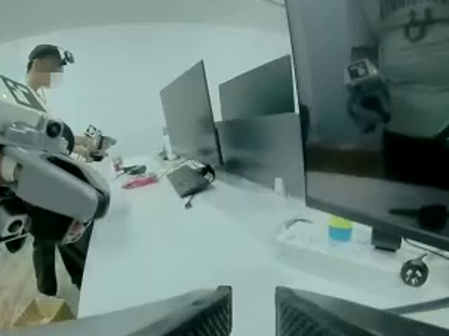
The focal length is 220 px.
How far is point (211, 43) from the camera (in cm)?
309.7
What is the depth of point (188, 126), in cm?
92.9
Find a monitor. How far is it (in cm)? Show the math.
Location: (187, 107)
Edge pixels: (180, 74), (197, 160)
Apparent size = sqrt((197 - 180)^2 + (160 - 74)^2) = 88 px
Real size: about 36.7 cm
Depth = focal length * real size / apparent size = 220 * 36.7 / 88 = 91.8 cm
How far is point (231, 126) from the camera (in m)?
0.90
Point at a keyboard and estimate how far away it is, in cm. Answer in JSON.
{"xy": [184, 178], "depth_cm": 99.3}
